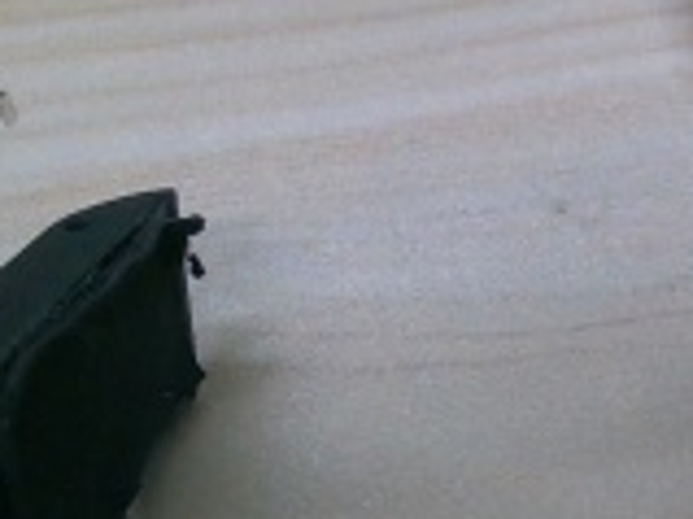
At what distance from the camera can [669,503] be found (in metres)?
0.094

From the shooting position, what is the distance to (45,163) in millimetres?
120

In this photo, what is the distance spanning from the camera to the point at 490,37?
121 millimetres

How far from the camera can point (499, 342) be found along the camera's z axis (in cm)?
10.3

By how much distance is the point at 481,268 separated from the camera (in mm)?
107

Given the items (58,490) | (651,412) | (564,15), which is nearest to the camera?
(58,490)

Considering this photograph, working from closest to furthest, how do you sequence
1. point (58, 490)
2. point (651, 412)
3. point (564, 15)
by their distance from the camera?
point (58, 490) → point (651, 412) → point (564, 15)

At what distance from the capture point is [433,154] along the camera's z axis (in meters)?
0.114

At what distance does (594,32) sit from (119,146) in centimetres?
6.2

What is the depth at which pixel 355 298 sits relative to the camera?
0.108 m

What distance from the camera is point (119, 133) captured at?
0.121m

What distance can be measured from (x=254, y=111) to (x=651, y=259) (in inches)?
2.04

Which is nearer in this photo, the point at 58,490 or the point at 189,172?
the point at 58,490

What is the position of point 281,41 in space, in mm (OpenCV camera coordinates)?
(-8, -28, 124)

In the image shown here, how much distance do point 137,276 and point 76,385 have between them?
1.2cm

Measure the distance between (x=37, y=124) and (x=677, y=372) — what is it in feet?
0.271

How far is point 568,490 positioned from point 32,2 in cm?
9.4

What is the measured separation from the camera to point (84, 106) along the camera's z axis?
12.3cm

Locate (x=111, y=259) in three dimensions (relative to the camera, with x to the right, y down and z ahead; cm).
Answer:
(-1.9, 0.0, 8.1)

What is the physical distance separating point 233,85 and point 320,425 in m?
0.046

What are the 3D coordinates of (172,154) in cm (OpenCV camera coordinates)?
(-2.1, -1.3, 11.9)

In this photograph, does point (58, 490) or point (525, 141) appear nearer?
point (58, 490)
